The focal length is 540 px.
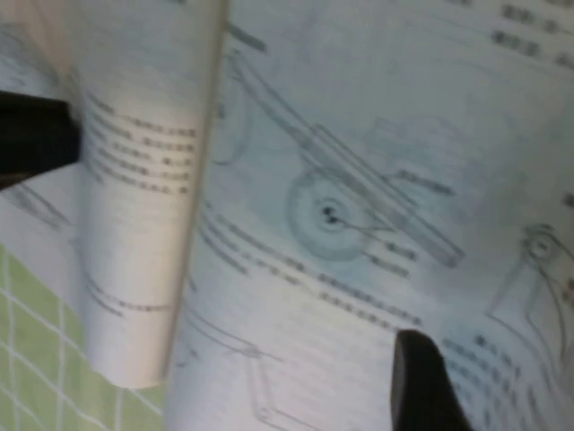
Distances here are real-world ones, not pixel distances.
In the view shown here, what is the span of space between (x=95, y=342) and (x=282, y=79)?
0.133 m

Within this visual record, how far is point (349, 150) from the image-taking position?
0.510ft

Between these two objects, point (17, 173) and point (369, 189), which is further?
point (17, 173)

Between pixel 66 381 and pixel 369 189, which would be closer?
pixel 369 189

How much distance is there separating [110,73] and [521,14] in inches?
4.89

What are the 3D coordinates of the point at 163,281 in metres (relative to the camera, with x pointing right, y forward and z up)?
(-0.045, 0.203, -0.020)

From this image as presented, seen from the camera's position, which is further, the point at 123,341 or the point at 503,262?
the point at 123,341

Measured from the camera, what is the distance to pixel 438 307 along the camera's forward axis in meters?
0.154

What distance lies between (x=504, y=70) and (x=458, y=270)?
5.2 centimetres

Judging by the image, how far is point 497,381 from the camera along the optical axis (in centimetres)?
15.0

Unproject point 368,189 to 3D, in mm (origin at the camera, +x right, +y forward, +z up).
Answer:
(24, 156, 11)

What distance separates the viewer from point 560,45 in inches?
4.86

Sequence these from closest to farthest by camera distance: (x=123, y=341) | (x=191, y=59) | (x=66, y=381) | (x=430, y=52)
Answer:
(x=430, y=52) → (x=191, y=59) → (x=123, y=341) → (x=66, y=381)

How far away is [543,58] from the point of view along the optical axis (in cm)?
12.5

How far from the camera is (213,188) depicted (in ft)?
0.604

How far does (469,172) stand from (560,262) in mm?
31

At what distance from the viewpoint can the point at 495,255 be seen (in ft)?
0.463

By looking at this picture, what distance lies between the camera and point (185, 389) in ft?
0.720

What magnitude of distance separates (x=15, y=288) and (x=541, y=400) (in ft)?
0.923

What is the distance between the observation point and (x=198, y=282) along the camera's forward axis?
7.88 inches

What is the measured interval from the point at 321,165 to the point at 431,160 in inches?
1.30

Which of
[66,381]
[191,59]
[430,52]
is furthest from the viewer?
[66,381]

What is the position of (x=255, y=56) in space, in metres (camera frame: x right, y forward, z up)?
(-0.009, 0.161, 0.050)
